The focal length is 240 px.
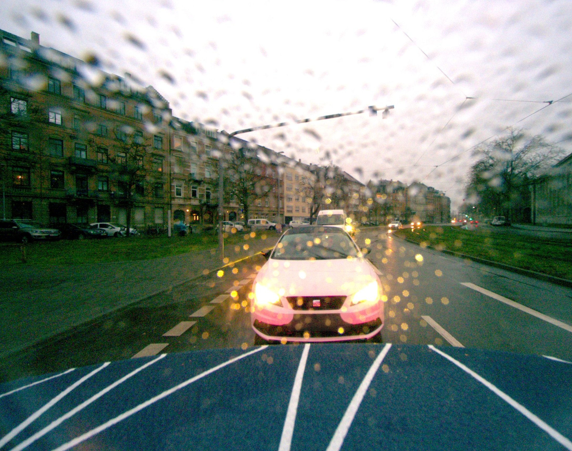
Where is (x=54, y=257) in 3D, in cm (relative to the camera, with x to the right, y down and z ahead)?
(-1021, 141, 1184)

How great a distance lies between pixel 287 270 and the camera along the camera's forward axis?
3.55 m

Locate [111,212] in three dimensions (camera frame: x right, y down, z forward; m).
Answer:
(-21.58, -1.69, 32.48)

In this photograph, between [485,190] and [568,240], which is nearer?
[568,240]

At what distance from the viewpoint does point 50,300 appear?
5.65 metres

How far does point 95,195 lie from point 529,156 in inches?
2501

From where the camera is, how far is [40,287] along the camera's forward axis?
6.71 m

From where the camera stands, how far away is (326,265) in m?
3.71

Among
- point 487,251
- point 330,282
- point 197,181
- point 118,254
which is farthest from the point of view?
point 197,181

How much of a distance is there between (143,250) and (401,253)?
546 inches

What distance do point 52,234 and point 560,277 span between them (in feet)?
87.1

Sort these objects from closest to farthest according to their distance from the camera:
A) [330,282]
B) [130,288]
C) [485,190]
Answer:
[330,282]
[130,288]
[485,190]

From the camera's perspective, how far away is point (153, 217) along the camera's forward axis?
119 ft

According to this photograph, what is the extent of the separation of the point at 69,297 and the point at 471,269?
10.8 meters

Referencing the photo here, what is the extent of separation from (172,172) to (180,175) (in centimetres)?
115

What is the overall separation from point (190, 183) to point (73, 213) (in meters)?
14.7

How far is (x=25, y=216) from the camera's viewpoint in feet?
89.6

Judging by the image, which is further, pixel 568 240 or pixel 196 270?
pixel 568 240

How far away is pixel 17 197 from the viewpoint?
2668cm

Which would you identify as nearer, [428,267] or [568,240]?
[428,267]

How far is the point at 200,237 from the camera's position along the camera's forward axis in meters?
22.9

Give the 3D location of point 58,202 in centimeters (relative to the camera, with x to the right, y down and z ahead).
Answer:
(-2462, -256, 2889)

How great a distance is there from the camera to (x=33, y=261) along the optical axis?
1074 cm
